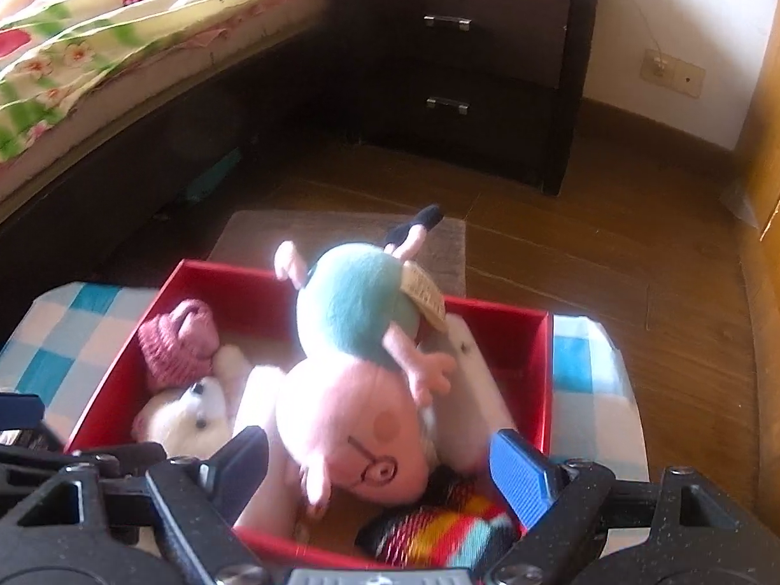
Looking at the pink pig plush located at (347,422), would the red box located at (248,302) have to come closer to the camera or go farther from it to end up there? closer
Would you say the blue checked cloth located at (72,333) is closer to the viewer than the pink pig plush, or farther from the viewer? farther
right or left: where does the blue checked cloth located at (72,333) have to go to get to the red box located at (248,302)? right
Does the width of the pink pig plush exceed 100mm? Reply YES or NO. NO
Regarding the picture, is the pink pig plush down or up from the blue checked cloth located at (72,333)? down
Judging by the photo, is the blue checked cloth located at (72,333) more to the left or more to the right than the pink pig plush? left
